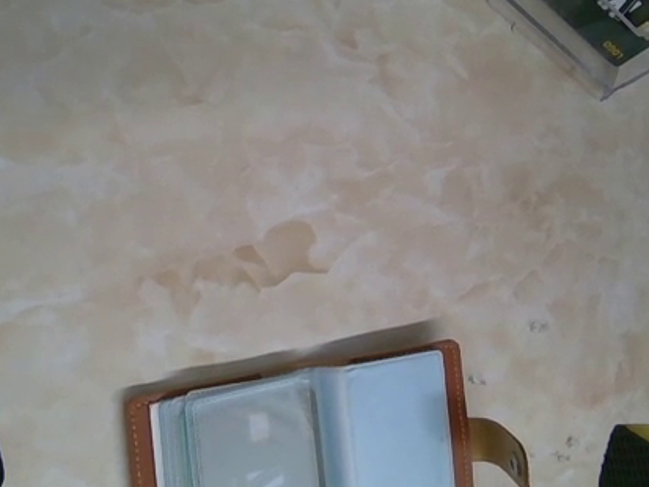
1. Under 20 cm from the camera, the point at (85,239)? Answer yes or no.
No.
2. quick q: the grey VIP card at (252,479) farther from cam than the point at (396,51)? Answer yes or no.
No.
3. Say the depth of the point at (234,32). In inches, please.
Estimated at 10.6 in.
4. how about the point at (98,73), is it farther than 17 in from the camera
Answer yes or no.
No.
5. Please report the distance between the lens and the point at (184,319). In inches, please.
That's 10.0 in.
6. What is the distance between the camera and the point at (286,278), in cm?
Close to 27.8 cm.
